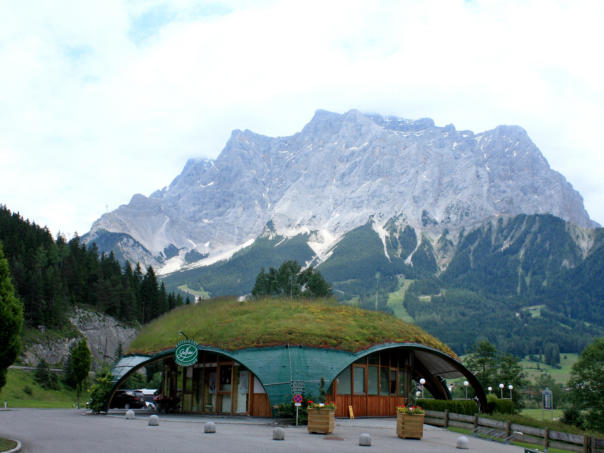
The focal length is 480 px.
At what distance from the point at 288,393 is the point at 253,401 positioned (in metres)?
2.65

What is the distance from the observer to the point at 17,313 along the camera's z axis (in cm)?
1840

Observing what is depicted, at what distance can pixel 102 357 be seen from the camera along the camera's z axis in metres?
77.2

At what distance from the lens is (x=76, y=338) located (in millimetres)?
74902

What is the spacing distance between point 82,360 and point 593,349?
58048 mm

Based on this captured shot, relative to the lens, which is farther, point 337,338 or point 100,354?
point 100,354

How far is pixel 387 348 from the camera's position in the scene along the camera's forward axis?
88.3 feet

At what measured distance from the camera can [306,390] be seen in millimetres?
23453

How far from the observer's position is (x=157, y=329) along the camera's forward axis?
3108 centimetres

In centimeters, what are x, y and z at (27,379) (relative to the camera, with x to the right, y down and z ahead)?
(-3216, 1800, 5565)

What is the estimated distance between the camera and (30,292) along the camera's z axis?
234 ft

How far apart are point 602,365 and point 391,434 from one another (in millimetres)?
48144

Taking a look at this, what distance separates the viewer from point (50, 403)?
47360mm

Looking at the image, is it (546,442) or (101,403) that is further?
(101,403)

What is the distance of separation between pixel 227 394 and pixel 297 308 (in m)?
6.66

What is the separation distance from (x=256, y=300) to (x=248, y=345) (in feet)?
26.2

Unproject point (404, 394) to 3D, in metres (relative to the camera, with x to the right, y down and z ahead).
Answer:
(6.45, 10.54, 29.91)

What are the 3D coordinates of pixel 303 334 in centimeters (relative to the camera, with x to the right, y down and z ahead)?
(8, 582, 2575)

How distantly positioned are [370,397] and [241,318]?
8.65 m

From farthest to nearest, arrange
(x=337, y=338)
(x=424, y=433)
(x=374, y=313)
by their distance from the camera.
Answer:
(x=374, y=313), (x=337, y=338), (x=424, y=433)

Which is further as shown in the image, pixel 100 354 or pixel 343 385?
pixel 100 354

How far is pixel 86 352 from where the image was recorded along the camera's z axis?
45802mm

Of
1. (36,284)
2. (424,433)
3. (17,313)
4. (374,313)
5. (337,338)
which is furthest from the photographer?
(36,284)
